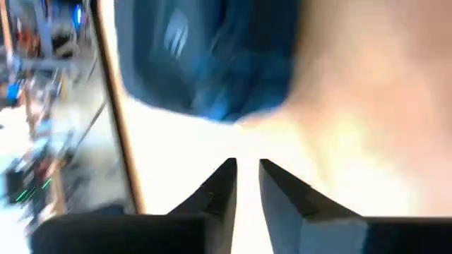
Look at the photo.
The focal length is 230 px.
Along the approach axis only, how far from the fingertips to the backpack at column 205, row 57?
The backpack at column 205, row 57: 0.087 m.
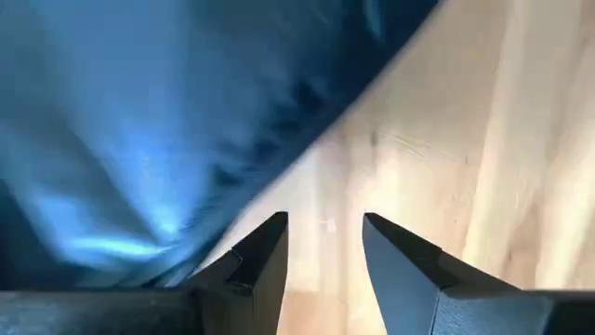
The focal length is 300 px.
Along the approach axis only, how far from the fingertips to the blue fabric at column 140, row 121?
The blue fabric at column 140, row 121: 0.085 m.
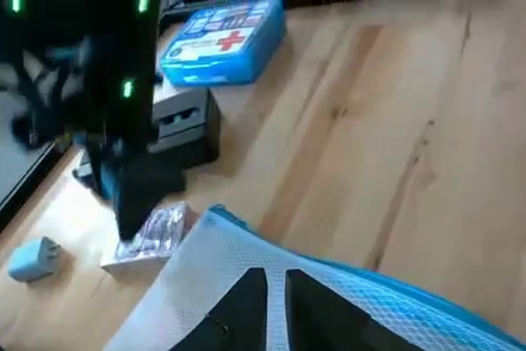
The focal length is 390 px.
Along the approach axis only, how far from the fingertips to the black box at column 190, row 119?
The black box at column 190, row 119: 0.367 m.
